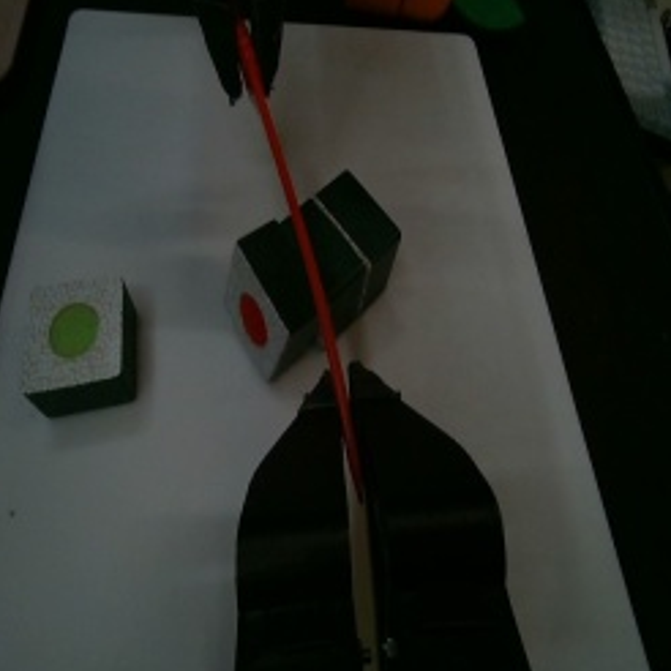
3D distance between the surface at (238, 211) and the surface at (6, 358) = 100 millimeters
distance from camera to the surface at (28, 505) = 144 millimeters
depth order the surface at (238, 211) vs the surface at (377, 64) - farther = the surface at (377, 64)
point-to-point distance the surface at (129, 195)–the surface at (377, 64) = 138 millimeters
